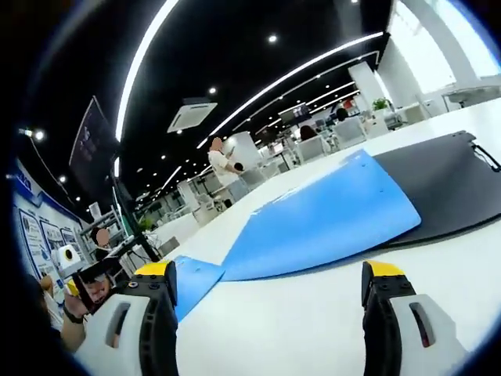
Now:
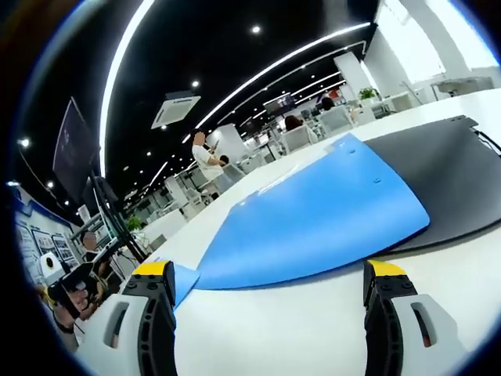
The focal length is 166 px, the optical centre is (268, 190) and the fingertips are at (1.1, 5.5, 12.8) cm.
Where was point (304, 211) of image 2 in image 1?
[317, 217]
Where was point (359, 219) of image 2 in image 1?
[361, 224]
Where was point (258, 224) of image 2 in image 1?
[278, 228]
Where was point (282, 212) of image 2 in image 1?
[299, 218]
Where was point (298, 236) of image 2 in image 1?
[312, 238]
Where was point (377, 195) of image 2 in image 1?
[380, 202]
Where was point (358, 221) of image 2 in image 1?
[361, 225]
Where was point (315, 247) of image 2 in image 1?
[326, 246]
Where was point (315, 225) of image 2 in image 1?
[327, 228]
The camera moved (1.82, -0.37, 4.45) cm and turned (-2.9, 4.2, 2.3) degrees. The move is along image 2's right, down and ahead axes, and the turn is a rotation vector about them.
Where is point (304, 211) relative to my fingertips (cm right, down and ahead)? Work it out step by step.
Same point in image 1: (317, 217)
Lens distortion: small
With the camera's turn undone = (317, 217) rotated by (2.9, -4.2, -2.3) degrees = (305, 206)
Shift in y = 206 - 211 = -5 px, too small to triangulate
Depth by eye ≈ 21.5 cm
Right of the camera ≈ 4.8 cm
Down from the camera ≈ 2.8 cm
Offset = (right, down, depth) - fingertips = (4.8, 2.8, 21.5) - (1.1, 5.5, 12.8) = (3.7, -2.7, 8.7) cm
Would closing now pinch that exact spot? no
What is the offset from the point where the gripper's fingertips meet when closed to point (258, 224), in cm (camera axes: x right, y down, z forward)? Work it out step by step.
Same point in image 1: (278, 228)
Lens distortion: small
With the camera's turn undone = (278, 228) rotated by (2.9, -4.2, -2.3) degrees = (267, 219)
Shift in x = 267 - 258 = 9 px, too small to triangulate
Depth by eye ≈ 27.1 cm
Right of the camera = (x - centre x) · depth / focal length = (258 - 268) · 27.1 / 166 = -1.6 cm
Down from the camera = (y - centre y) · depth / focal length = (224 - 190) · 27.1 / 166 = 5.6 cm
Offset = (right, down, depth) - fingertips = (-1.6, 5.6, 27.1) - (1.1, 5.5, 12.8) = (-2.7, 0.1, 14.3) cm
Would closing now pinch that exact spot? no
